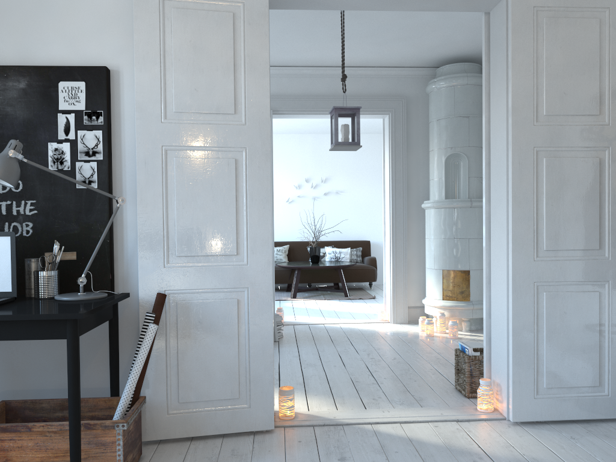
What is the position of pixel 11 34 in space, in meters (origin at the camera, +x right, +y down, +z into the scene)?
(-1.52, -1.06, 2.74)

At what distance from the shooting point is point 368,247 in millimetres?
9695

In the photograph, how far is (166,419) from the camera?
2.67m

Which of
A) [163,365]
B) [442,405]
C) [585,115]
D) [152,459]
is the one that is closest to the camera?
[152,459]

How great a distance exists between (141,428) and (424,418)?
1499 millimetres

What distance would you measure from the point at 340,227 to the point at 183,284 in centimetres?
735

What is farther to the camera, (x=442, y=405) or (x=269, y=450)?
(x=442, y=405)

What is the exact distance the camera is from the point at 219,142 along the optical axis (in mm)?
2700

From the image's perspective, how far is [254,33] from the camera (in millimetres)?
2726

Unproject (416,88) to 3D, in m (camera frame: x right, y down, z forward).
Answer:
(1.21, -1.70, 5.92)

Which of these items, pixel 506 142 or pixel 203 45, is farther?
pixel 506 142

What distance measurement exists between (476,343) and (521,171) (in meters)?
2.45

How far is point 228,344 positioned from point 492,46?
2.23 metres

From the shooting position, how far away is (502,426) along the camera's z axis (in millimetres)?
2856

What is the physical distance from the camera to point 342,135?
4210 mm

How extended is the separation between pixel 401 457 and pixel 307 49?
3.98 metres

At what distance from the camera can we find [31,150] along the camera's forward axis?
8.86ft

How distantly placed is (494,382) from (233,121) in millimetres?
2088

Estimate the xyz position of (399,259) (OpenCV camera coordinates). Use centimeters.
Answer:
(101, 21, 590)

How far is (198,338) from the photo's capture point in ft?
8.85

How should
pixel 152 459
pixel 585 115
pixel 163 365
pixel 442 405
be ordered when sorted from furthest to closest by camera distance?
pixel 442 405
pixel 585 115
pixel 163 365
pixel 152 459

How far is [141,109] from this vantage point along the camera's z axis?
2.61 metres

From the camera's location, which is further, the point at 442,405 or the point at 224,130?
the point at 442,405
